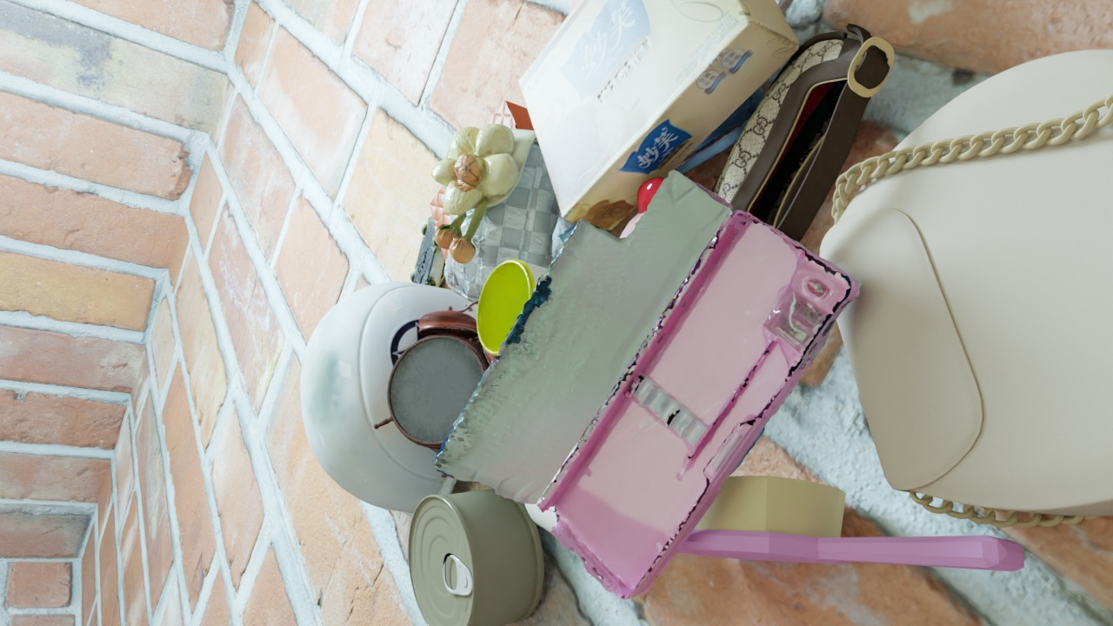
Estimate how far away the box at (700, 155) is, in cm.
67.3
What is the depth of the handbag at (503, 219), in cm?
75.0
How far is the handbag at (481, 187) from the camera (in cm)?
88.3
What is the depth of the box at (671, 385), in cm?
46.9
